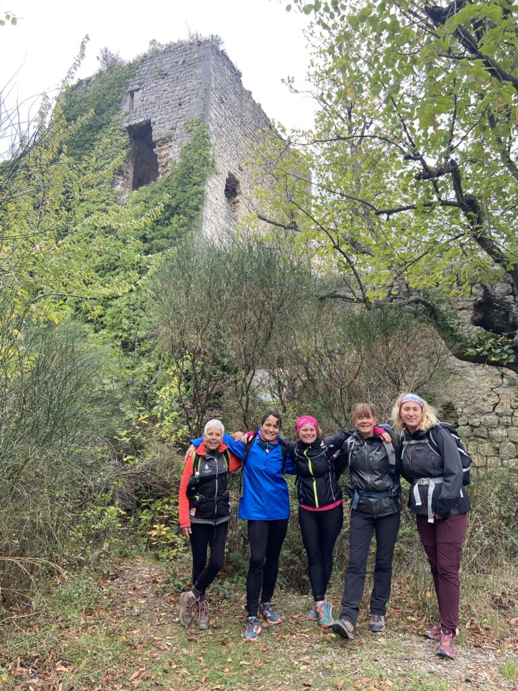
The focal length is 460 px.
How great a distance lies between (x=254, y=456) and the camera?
3643 millimetres

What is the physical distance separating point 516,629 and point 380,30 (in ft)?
17.4

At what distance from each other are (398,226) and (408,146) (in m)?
1.09

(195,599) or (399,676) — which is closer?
(399,676)

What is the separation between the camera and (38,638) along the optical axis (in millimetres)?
3006

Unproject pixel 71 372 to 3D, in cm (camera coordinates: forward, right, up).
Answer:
(440, -181, -26)

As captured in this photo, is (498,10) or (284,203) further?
(284,203)

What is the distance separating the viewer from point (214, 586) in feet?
14.2

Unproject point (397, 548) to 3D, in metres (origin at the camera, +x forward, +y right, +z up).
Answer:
(4.65, 1.41, -2.07)

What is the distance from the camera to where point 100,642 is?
3088 mm

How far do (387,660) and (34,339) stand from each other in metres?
3.92

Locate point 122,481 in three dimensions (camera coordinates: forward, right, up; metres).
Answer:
(4.83, -1.45, -1.44)

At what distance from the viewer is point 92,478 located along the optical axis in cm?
441

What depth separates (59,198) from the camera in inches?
313

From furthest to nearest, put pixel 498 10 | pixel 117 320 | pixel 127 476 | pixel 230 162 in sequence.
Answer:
pixel 230 162 → pixel 117 320 → pixel 127 476 → pixel 498 10

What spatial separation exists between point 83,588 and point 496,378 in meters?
6.34

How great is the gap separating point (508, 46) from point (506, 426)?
4.95 meters

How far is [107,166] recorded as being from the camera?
451 inches

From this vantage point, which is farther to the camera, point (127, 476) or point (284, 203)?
point (284, 203)

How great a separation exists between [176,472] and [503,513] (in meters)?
3.81

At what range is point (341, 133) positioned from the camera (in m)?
9.16

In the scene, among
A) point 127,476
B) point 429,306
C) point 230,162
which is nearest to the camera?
point 127,476

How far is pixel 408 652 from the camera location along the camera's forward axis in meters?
3.08
